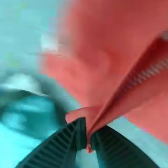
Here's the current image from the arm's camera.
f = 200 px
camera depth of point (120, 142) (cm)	10.4
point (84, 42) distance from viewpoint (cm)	21.2
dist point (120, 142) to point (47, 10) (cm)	18.1
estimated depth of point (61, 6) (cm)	22.5
